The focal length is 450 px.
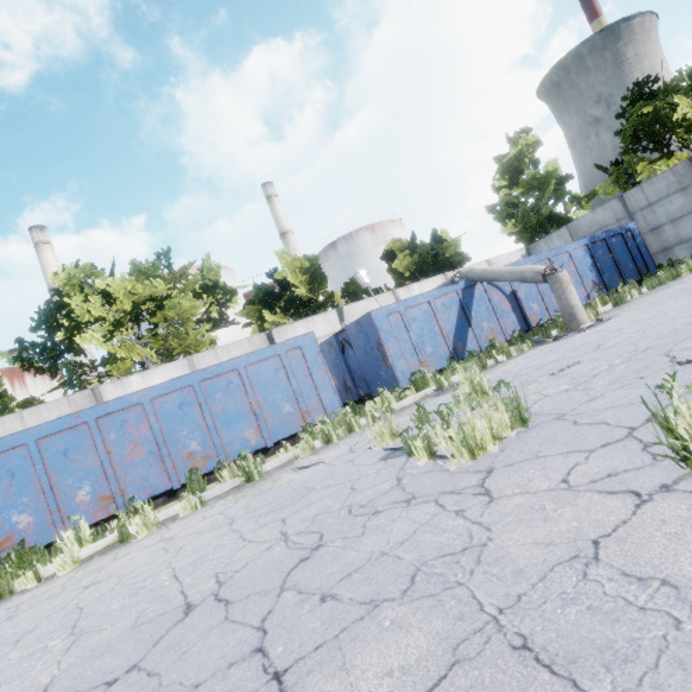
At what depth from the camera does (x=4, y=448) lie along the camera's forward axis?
8.13m

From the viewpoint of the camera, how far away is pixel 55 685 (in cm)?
282

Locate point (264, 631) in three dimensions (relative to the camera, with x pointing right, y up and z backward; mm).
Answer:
(-428, -1504, -2418)

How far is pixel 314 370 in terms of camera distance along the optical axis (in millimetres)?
10517

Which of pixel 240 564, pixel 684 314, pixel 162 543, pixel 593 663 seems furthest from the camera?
pixel 684 314

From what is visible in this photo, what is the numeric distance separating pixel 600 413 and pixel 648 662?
2707 mm

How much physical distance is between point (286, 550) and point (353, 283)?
62.0 feet

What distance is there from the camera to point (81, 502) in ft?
27.6

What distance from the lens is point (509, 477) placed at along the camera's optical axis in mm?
3118

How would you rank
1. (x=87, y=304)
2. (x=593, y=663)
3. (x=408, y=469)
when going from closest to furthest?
(x=593, y=663) < (x=408, y=469) < (x=87, y=304)

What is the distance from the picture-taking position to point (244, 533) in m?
4.50

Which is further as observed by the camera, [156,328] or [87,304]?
[156,328]

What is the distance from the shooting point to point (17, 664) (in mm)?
3458

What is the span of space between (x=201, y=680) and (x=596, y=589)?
1844mm

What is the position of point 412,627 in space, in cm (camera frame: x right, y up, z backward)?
(28, -119, -193)

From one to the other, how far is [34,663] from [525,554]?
3.58m

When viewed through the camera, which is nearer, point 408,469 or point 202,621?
point 202,621

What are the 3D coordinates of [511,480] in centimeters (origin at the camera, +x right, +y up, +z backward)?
(114, -92, -306)

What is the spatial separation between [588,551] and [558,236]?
23.1 m

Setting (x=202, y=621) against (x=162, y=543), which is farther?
(x=162, y=543)

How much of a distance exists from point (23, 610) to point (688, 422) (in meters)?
6.52

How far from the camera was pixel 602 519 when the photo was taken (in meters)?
2.13

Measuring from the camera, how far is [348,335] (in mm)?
12787
